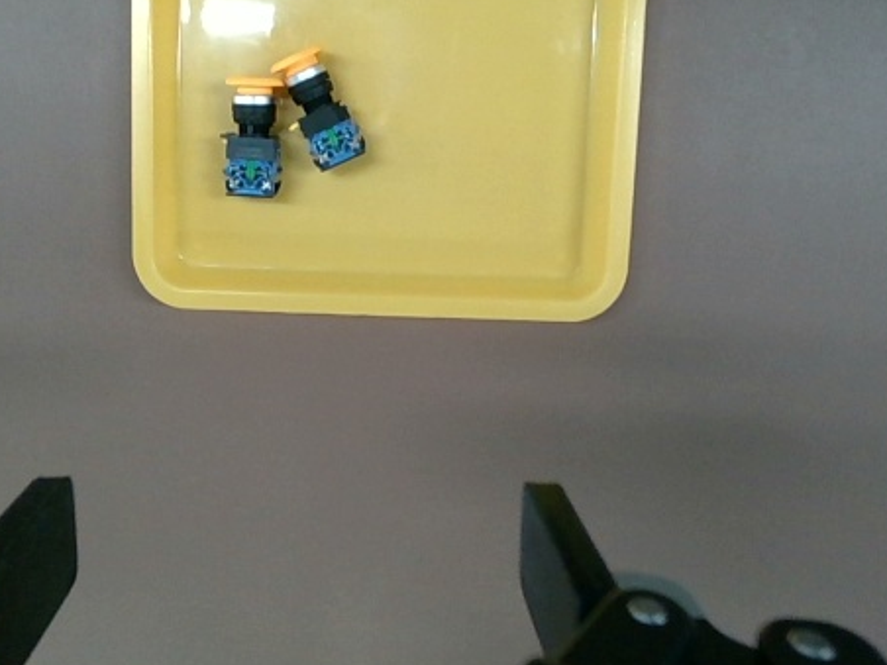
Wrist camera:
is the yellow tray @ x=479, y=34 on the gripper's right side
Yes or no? Yes
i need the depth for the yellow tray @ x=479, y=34 Around 0.520 m
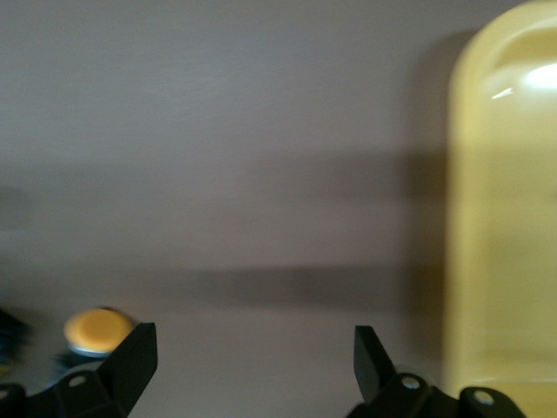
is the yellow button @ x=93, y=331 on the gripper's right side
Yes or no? No
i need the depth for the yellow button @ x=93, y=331 Around 0.237 m
